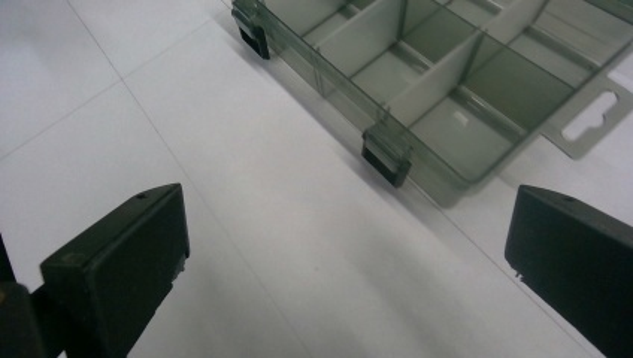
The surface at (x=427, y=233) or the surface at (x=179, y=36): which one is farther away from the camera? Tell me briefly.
The surface at (x=179, y=36) is the farther one.
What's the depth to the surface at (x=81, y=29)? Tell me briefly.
That's 249 millimeters.
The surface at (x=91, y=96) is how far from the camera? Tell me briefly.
I'd say 223 millimeters.
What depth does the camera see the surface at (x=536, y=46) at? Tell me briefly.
About 193 millimeters.
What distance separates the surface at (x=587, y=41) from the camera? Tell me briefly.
Looks like 189 millimeters.
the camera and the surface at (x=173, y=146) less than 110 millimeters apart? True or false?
false
